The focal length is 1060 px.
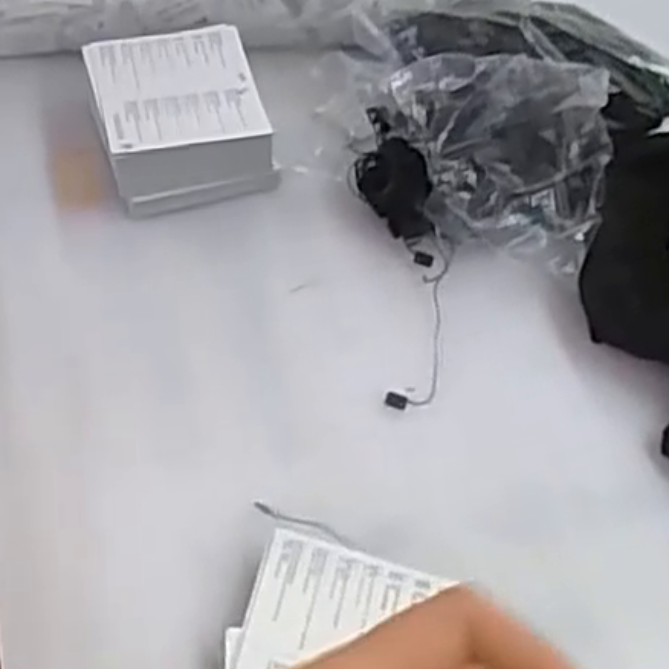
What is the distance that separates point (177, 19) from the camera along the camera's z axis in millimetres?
636

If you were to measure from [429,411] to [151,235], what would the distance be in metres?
0.18

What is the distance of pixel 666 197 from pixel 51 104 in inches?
14.84

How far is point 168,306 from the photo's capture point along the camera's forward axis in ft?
1.83

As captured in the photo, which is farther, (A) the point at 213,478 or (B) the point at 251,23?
(B) the point at 251,23

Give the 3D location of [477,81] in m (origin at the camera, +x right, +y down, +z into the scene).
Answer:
(0.076, -0.137, 0.578)

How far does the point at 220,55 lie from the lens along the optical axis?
2.002 ft

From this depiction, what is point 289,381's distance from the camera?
539 mm

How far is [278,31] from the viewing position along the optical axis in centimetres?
66.6

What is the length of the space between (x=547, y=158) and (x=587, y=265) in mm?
60

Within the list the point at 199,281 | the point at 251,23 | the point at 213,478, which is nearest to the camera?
the point at 213,478

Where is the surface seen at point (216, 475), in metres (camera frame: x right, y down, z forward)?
(-0.057, 0.067, 0.512)

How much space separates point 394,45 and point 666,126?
16.5 centimetres

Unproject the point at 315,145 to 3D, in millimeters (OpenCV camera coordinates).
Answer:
(-11, -111, 618)

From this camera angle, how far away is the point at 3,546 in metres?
0.49

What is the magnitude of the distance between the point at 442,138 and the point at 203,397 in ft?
0.61

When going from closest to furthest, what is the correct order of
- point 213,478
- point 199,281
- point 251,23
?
1. point 213,478
2. point 199,281
3. point 251,23

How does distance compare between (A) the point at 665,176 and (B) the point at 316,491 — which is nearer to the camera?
(B) the point at 316,491

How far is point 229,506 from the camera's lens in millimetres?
501

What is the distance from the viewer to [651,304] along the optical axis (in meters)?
0.57

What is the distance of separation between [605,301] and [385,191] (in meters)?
0.13

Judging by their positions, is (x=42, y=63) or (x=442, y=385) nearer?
(x=442, y=385)

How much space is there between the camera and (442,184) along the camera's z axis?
568 millimetres
